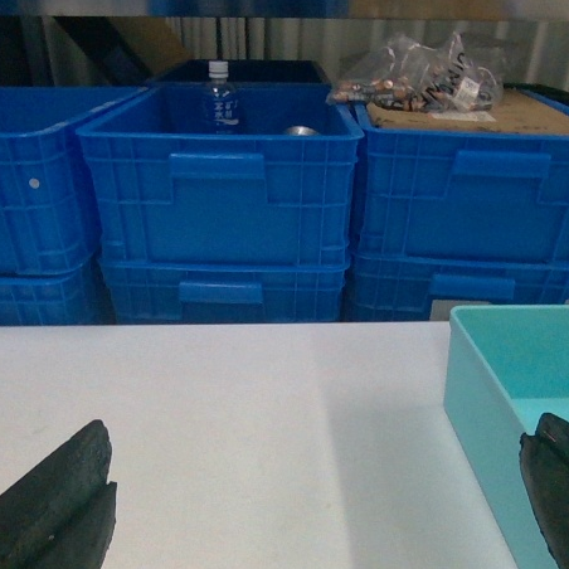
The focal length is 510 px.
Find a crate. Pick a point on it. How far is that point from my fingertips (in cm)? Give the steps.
Where the fingertips would meet: at (324, 427), depth ≈ 10.0 cm
Crate: at (259, 195), depth ≈ 57.8 cm
Ahead = object depth - fingertip depth = 57.8 - 10.0 = 47.8 cm
Right of the fingertips ≈ -3.1 cm
Down from the fingertips ≈ -15.5 cm
Total distance = √(ahead² + right² + down²) = √(47.8² + (-3.1)² + (-15.5)²) = 50.3 cm
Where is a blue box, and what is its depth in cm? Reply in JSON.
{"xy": [445, 195], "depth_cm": 61.1}
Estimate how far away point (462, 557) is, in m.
0.345
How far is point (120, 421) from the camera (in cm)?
46.3
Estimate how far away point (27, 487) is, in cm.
8.1
